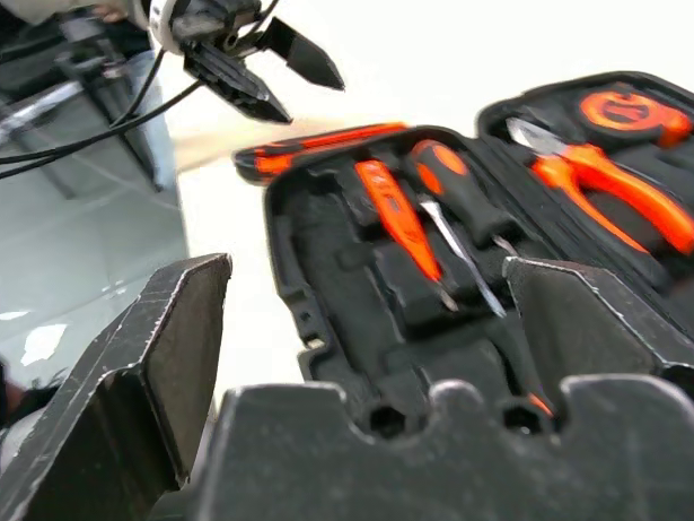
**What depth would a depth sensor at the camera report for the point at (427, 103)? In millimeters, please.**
379 millimetres

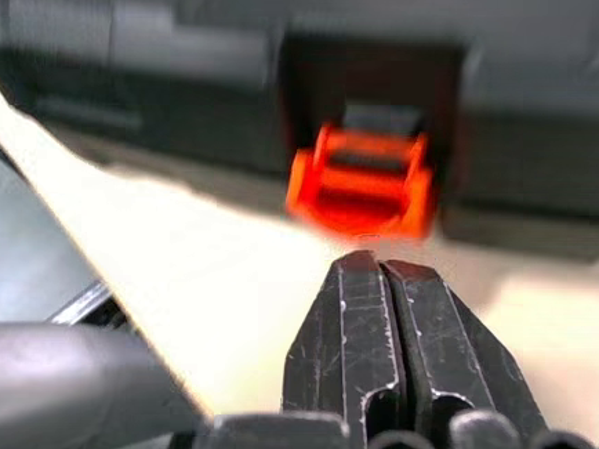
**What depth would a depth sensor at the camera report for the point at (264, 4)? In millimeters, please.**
117 millimetres

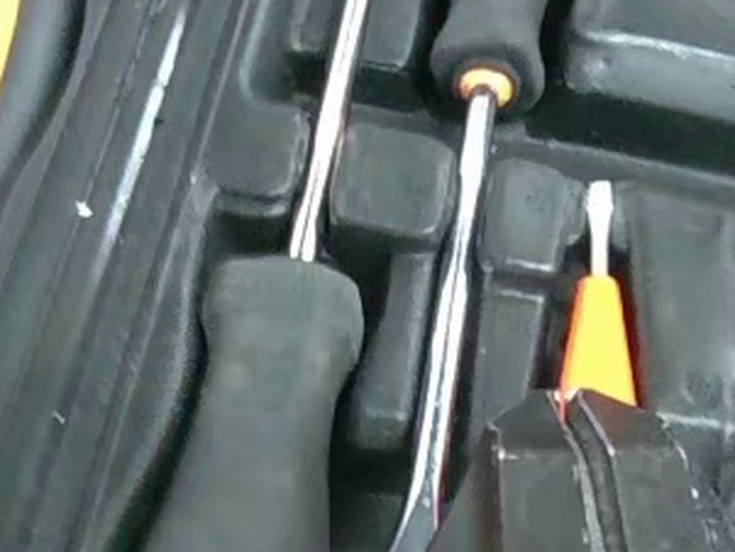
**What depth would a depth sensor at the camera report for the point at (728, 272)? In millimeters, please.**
142 millimetres

